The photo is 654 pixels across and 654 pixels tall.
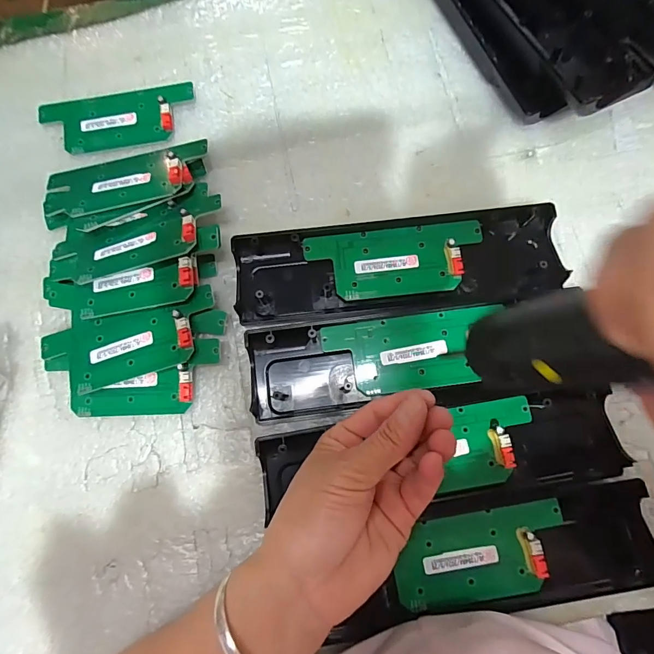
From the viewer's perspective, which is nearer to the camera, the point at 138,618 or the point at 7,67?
the point at 138,618

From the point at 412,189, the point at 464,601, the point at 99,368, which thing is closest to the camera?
the point at 464,601

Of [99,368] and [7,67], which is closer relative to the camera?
[99,368]

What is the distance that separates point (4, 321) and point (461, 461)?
369 millimetres

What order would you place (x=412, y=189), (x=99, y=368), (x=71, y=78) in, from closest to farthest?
(x=99, y=368) < (x=412, y=189) < (x=71, y=78)

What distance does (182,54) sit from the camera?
0.358 meters

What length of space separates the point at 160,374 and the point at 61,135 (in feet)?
0.790

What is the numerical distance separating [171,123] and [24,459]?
29.7 centimetres

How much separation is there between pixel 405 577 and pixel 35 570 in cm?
26.0

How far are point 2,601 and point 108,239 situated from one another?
268 mm

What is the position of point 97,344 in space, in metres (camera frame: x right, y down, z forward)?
(-0.173, 0.013, 0.292)

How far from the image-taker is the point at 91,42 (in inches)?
14.40

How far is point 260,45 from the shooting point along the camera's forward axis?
357 mm

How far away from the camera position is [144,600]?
0.874ft

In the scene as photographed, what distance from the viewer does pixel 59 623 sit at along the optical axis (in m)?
0.264

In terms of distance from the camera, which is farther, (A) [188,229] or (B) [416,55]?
(B) [416,55]

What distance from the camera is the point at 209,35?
0.362 m

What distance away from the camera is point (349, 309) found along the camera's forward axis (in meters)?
0.305

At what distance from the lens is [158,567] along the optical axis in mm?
270

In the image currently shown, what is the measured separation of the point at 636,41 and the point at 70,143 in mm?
468

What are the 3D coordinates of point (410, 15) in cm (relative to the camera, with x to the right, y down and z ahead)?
(7.8, -29.0, 36.0)

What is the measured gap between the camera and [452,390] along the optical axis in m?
0.277

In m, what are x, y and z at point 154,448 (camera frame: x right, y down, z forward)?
(-0.128, 0.090, 0.287)
